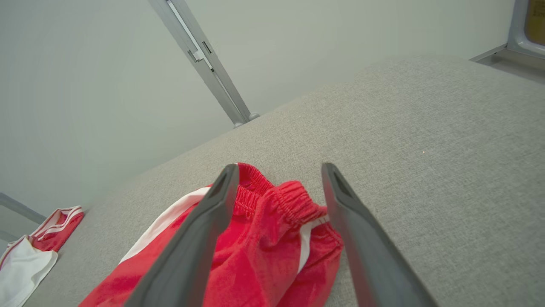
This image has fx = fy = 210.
> So how far is the point at (78,111) from the elastic waistband at (294,196) (millimeters)? Reply in plain English.
The vector from the point at (78,111) to the elastic waistband at (294,196) has a length of 803 millimetres.
> Looking at this photo, is the elastic waistband at (294,196) or the point at (107,215) farther from where the picture was taken? Reply in plain English.
In this photo, of the elastic waistband at (294,196) and the point at (107,215), the more distant one is the point at (107,215).
> In this picture, how far from the camera is the point at (78,111) (millimeters)? Reply in plain English.
Measured from the camera, the point at (78,111) is 627 millimetres away.
> distance from the point at (52,228) to the point at (405,111) (millimeters)? Reply in plain English.
Between the point at (52,228) and the point at (405,111), the distance is 665 millimetres.
> The point at (404,146) nearer to the lens than the point at (405,111)? Yes or no?
yes
> What's the distance to the point at (330,141) from the camera position (millimeters)? Reply in plain English.
Judging by eye, the point at (330,141) is 261 millimetres from the camera.
> In terms of distance from the camera, does the point at (52,228) exceed the point at (470,19)? Yes or no?
no
> Can you measure the point at (470,19) to the point at (404,146) (millimeters)? Reply in plain English.
The actual distance between the point at (470,19) and the point at (404,146) is close to 739 millimetres.
